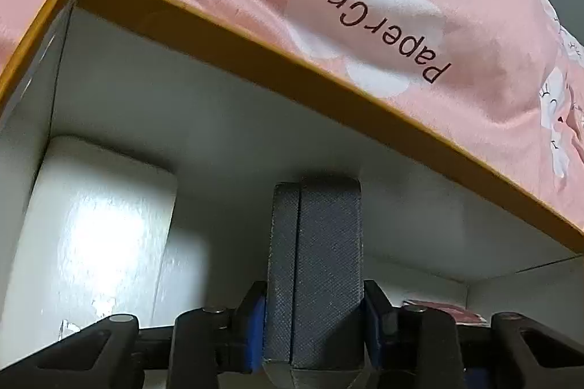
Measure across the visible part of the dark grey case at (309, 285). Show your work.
True size: about 3.1 cm
Edges: (266, 285), (362, 285)
Size in pixels = 362 - 266 = 96 px
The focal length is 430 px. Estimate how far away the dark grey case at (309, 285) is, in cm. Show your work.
Distance = focal length * true size / size in pixels = 430 * 3.1 / 96 = 13.9 cm
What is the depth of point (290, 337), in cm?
12.6
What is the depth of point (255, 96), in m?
0.125
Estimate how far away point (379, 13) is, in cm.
30.4
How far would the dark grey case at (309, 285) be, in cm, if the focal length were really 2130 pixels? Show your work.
Distance = focal length * true size / size in pixels = 2130 * 3.1 / 96 = 68.8 cm
